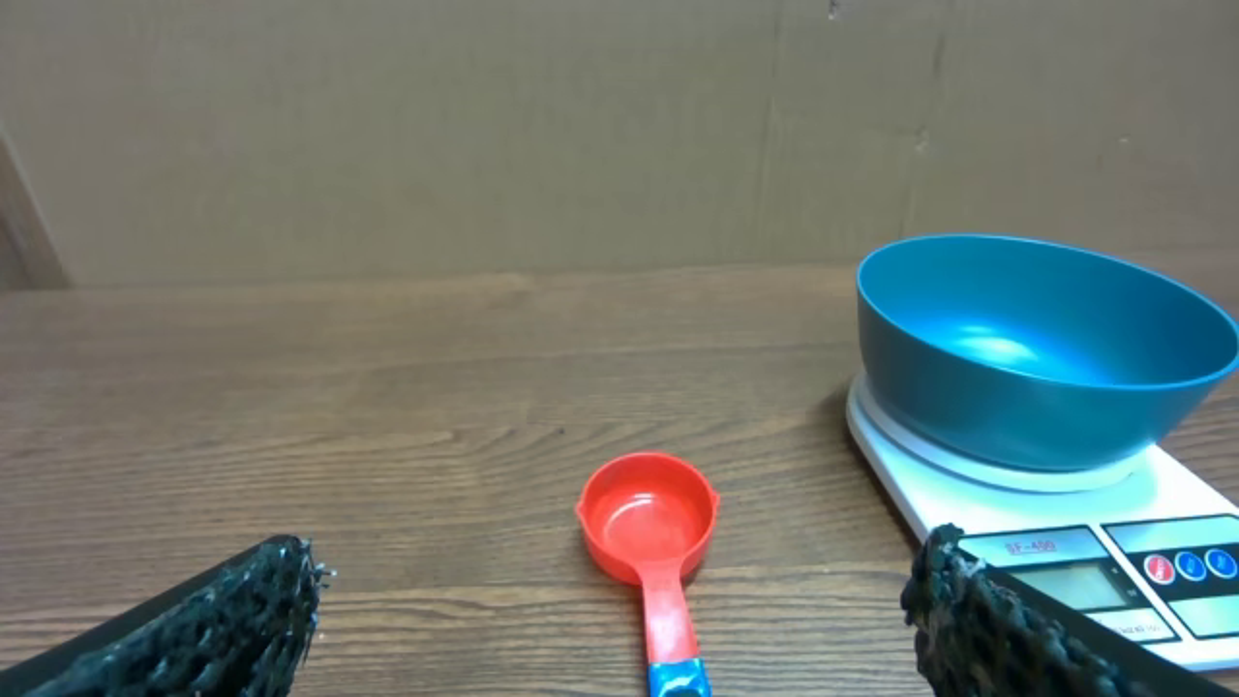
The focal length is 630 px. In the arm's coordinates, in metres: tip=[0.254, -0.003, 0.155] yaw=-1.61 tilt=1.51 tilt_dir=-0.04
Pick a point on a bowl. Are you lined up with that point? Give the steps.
Bowl: at (1048, 359)
Spot straight below the gripper: below the image
Offset right in the image ≈ 0.257 m
Offset up in the image ≈ 0.257 m
Image right, in the arm's axes = (cos(yaw), sin(yaw)) = (cos(-1.61), sin(-1.61)) = (-0.039, -0.999)
Image up, in the arm's axes = (-sin(yaw), cos(yaw)) = (0.999, -0.039)
Move = offset right · image right + offset up · image up = 0.257 · (-0.039, -0.999) + 0.257 · (0.999, -0.039) = (0.247, -0.267) m
New position = tip + move = (0.254, -0.003) + (0.247, -0.267) = (0.501, -0.270) m
Distance to move = √(0.247² + (-0.267)²) = 0.364 m
Lined up (within 0.02 m)? 0.364 ≥ 0.02, so no
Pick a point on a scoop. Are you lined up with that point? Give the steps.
Scoop: at (649, 521)
Spot straight below the gripper: below the image
Offset right in the image ≈ 0.015 m
Offset up in the image ≈ 0.166 m
Image right, in the arm's axes = (cos(yaw), sin(yaw)) = (cos(-1.61), sin(-1.61)) = (-0.039, -0.999)
Image up, in the arm's axes = (-sin(yaw), cos(yaw)) = (0.999, -0.039)
Move = offset right · image right + offset up · image up = 0.015 · (-0.039, -0.999) + 0.166 · (0.999, -0.039) = (0.165, -0.021) m
New position = tip + move = (0.254, -0.003) + (0.165, -0.021) = (0.419, -0.024) m
Distance to move = √(0.165² + (-0.021)²) = 0.166 m
Lined up (within 0.02 m)? 0.166 ≥ 0.02, so no
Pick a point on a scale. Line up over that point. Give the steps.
Scale: at (1085, 552)
Spot straight below the gripper: below the image
Offset right in the image ≈ 0.208 m
Offset up in the image ≈ 0.131 m
Image right, in the arm's axes = (cos(yaw), sin(yaw)) = (cos(-1.61), sin(-1.61)) = (-0.039, -0.999)
Image up, in the arm's axes = (-sin(yaw), cos(yaw)) = (0.999, -0.039)
Move = offset right · image right + offset up · image up = 0.208 · (-0.039, -0.999) + 0.131 · (0.999, -0.039) = (0.123, -0.213) m
New position = tip + move = (0.254, -0.003) + (0.123, -0.213) = (0.377, -0.216) m
Distance to move = √(0.123² + (-0.213)²) = 0.246 m
Lined up to begin with (within 0.02 m)? 0.246 ≥ 0.02, so no
